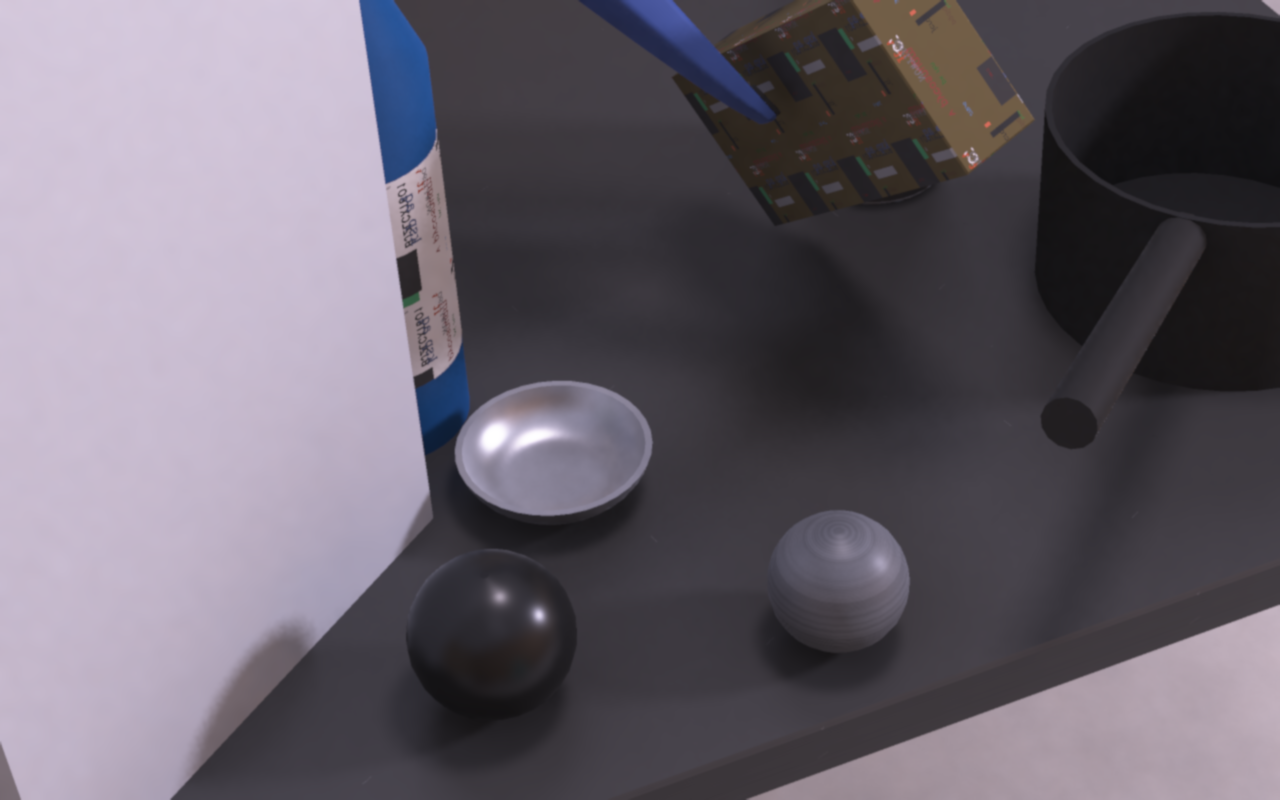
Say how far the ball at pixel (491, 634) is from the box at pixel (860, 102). 0.265 m
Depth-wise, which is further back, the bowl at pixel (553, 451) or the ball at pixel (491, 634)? The bowl
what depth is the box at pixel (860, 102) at 0.916 m
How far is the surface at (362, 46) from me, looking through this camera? 0.813 m
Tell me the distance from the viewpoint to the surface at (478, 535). 0.966 m
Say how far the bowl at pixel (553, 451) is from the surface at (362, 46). 0.246 m
